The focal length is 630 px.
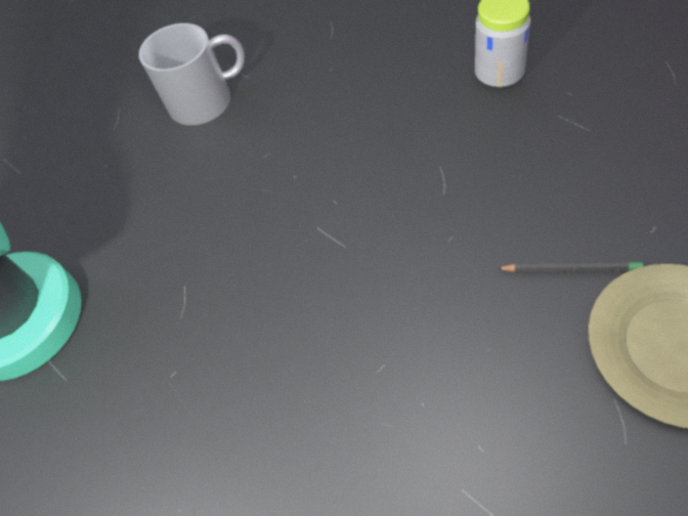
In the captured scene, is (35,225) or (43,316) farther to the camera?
(35,225)

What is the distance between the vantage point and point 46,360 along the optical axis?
670 millimetres

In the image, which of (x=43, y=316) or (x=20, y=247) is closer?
(x=43, y=316)

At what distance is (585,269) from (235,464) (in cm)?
38.7

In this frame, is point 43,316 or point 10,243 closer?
point 43,316

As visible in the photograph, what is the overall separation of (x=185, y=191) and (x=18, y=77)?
37.6cm

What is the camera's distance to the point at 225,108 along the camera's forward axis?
0.84 metres

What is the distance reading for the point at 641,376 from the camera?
559 millimetres

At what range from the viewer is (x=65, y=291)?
67.9cm

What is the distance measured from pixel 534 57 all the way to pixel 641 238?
294mm

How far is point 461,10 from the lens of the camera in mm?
872

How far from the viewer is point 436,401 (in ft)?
1.92

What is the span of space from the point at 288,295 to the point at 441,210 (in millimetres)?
193

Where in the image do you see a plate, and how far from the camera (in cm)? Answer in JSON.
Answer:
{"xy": [685, 346], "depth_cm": 56.9}

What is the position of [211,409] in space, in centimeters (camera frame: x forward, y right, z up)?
(61.7, -12.8, -14.6)

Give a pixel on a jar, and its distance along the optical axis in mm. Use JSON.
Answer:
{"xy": [502, 41], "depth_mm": 720}

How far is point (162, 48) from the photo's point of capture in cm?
81.6

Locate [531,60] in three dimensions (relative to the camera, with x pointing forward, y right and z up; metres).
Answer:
(0.800, 0.241, 0.253)

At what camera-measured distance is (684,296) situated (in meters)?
0.59

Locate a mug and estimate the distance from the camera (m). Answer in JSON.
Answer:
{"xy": [194, 81], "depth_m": 0.777}
